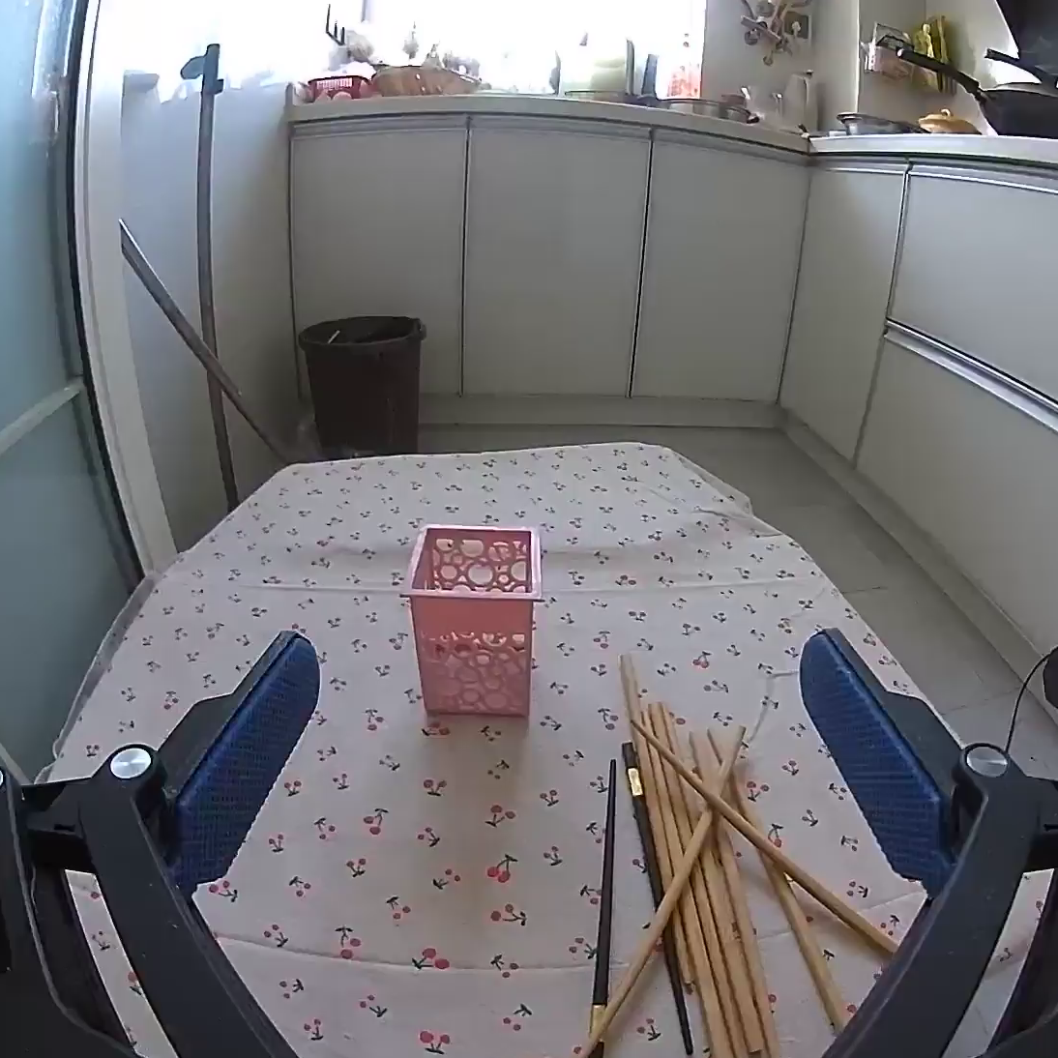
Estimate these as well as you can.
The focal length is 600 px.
Prompt: Which direction, right or left, gets the wok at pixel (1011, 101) over to the dark bin at pixel (361, 363)?
Response: Left

Prompt: Moving the pink basket at pixel (468, 660) horizontally to reach the wok: right or left?
Response: Right

Prompt: The dark bin at pixel (361, 363) won't move. To reach it, does the pink basket at pixel (468, 660) go up or down in the image?
Response: Up

Prompt: Against the pink basket at pixel (468, 660), is the dark bin at pixel (361, 363) farther from or nearer to the camera? Reply farther or closer.
Response: Farther

Prompt: The pink basket at pixel (468, 660) is the target. Does the wok need to go farther from the camera or closer to it to reach it? Answer with one word.
Response: Closer

Prompt: Would the pink basket at pixel (468, 660) be narrow enough to fit between fingers spread 10 centimetres apart? Return a boolean.
Response: True

Prompt: From the wok, is the dark bin at pixel (361, 363) down or up in the frame?
Response: Down

